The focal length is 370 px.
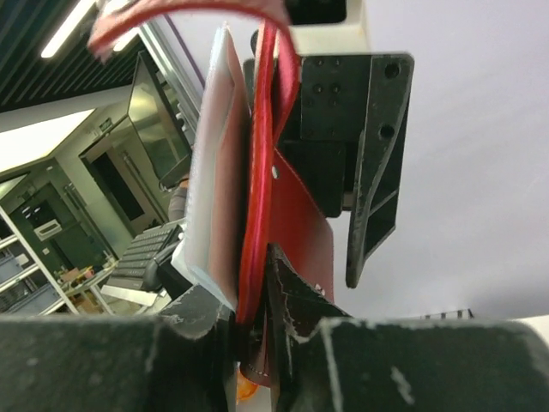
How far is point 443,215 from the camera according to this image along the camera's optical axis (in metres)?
0.645

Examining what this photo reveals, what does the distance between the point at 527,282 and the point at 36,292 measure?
3.624m

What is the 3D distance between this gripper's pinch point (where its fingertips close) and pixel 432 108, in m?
0.527

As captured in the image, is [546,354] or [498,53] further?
[498,53]

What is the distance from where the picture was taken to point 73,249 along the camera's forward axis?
4617 millimetres

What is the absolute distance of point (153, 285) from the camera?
23.90 inches

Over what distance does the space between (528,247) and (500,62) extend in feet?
0.970

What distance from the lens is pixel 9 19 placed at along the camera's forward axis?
245.1 centimetres

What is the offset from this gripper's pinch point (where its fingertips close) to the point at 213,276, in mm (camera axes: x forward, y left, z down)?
(-58, 7, 0)

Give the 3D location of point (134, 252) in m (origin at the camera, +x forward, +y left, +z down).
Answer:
(0.844, 0.326, 0.108)

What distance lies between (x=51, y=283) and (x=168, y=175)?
123.90 inches

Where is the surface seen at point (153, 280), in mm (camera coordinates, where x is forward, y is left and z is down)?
(612, 204, 124)

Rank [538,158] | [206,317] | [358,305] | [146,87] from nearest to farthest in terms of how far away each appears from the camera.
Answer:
1. [206,317]
2. [538,158]
3. [146,87]
4. [358,305]

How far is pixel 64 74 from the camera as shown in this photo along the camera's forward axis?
365.9 cm

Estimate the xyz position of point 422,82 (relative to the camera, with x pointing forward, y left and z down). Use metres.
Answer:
(0.571, -0.223, -0.186)

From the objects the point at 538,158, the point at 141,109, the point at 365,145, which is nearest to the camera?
the point at 365,145

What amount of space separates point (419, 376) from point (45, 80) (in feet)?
14.331

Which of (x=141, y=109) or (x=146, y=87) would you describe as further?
(x=141, y=109)

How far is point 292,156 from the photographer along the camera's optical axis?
0.770 ft

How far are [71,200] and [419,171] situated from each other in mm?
4942

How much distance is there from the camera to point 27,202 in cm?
438.0

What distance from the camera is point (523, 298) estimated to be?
0.649 metres

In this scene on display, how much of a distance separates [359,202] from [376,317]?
67.2cm

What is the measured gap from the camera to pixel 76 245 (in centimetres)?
464.9

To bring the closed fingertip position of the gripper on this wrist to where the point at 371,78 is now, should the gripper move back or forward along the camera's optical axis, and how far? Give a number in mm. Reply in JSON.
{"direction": "forward", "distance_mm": 53}

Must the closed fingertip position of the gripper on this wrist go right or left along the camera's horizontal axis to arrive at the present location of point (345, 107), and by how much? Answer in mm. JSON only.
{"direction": "right", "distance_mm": 50}

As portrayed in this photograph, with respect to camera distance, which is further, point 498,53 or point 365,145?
point 498,53
